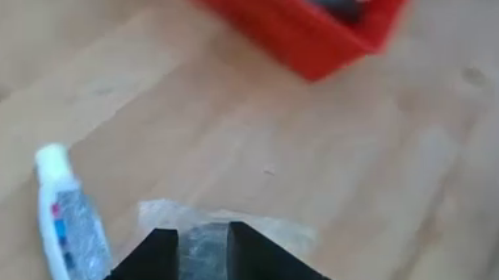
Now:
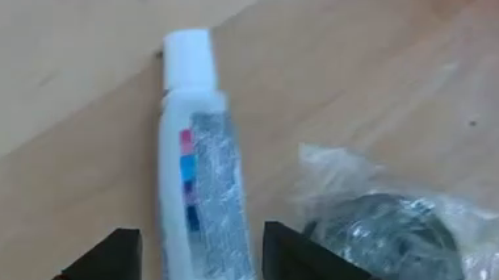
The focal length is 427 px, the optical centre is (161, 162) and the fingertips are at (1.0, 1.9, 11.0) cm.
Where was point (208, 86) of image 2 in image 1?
[66, 175]
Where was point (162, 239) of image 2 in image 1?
out of view
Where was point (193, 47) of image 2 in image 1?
[53, 155]
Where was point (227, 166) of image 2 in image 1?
[88, 224]
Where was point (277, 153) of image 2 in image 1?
[130, 214]
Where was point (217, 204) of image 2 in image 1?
[86, 250]
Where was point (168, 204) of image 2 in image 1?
[51, 255]
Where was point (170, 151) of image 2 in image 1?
[46, 219]
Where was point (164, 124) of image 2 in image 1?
[41, 203]
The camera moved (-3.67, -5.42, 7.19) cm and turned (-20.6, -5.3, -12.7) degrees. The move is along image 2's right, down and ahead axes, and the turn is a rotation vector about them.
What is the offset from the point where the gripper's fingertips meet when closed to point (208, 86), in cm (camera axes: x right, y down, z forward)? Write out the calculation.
Match in image 1: (66, 175)
Lens distortion: small
With the camera's turn undone = (66, 175) rotated by (20.6, 5.3, 12.7) degrees = (119, 0)
Parallax in x = 119 - 208 = -89 px
Pixels from centre = 119 - 161 = -42 px
Depth = (focal length × move right - pixels from centre × move ahead) / parallax = (427 × (-3.67) - (-42) × 7.19) / (-89) = (-1567.09 - (-301.98)) / (-89) = -1265.11 / (-89) = 14.2 cm
Right of the camera = (x - centre x) × depth / focal length = (208 - 161) × 14.2 / 427 = 1.6 cm
Down from the camera = (y - centre y) × depth / focal length = (86 - 162) × 14.2 / 427 = -2.5 cm
From the fingertips = (right, down, depth) - fingertips = (1.6, -2.5, 14.2) - (1.0, 1.9, 11.0) = (0.6, -4.4, 3.2) cm
Between the fingers? no
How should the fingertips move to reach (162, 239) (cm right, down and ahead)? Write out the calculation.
Match in image 1: out of view, so can't triangulate
Depth by eye ≈ 14.4 cm
Right of the camera = (x - centre x) × depth / focal length = (162 - 161) × 14.4 / 427 = 0.0 cm
Down from the camera = (y - centre y) × depth / focal length = (239 - 162) × 14.4 / 427 = 2.6 cm
From the fingertips = (right, down, depth) - fingertips = (0.0, 2.6, 14.4) - (1.0, 1.9, 11.0) = (-1.0, 0.7, 3.4) cm
Between the fingers? no
